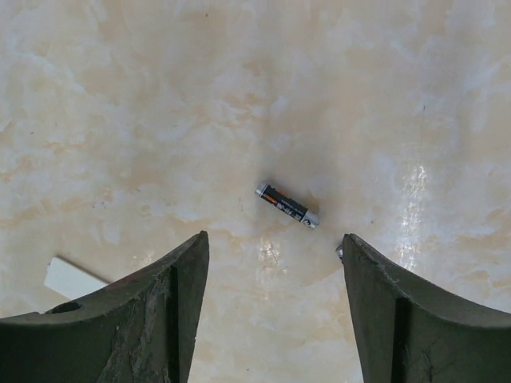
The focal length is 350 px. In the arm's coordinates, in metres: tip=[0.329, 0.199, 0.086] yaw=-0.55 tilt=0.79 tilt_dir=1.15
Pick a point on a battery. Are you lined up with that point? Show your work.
Battery: at (287, 205)
Going straight down, the gripper lands at: (290, 218)
Error right in the picture: about -0.002 m
Error up in the picture: about 0.008 m
Picture right, in the arm's axes = (cos(yaw), sin(yaw)) = (cos(-0.55), sin(-0.55)) = (0.853, -0.523)
Picture up, in the arm's axes = (-sin(yaw), cos(yaw)) = (0.523, 0.853)
Move = error right * picture right + error up * picture up = -0.002 * (0.853, -0.523) + 0.008 * (0.523, 0.853) = (0.002, 0.008) m
New position = tip + move = (0.329, 0.199) + (0.002, 0.008) = (0.331, 0.207) m
Length of the move = sqrt(0.002^2 + 0.008^2) = 0.008 m
Lined up (within 0.02 m)? 0.008 < 0.02, so yes
